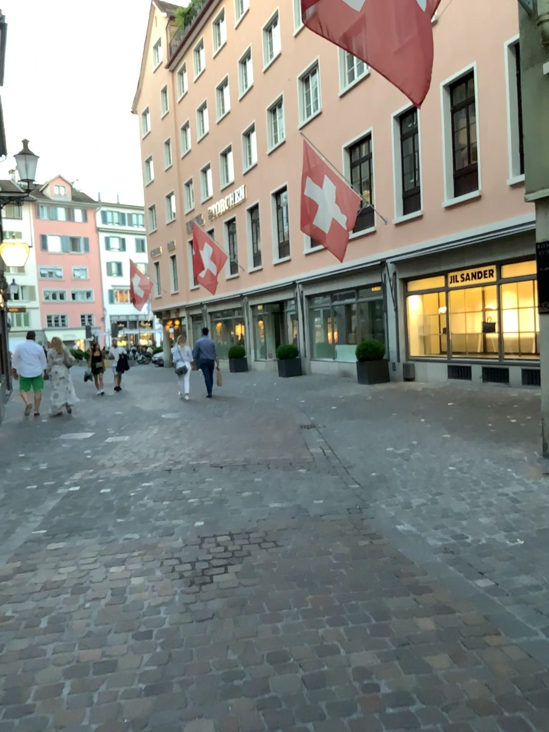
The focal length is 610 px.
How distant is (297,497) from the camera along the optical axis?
495cm

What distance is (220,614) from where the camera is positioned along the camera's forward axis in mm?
2904

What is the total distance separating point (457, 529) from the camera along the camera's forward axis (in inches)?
158

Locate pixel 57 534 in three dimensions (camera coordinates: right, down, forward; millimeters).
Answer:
(-1505, 1231, 4277)

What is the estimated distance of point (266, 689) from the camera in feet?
7.47

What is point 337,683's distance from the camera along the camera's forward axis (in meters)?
2.29

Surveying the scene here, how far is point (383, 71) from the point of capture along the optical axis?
15.6ft

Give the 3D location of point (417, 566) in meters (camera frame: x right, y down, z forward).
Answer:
(0.81, 1.16, 3.43)

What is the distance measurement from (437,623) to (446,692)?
539mm

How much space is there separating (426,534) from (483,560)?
520 millimetres

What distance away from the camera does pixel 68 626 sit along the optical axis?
289cm

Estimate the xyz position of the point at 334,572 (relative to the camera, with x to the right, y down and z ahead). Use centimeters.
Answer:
(34, 118, 338)

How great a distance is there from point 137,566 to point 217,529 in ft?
2.49

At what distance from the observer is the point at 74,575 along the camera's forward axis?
11.5 ft

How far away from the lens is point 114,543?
402 centimetres
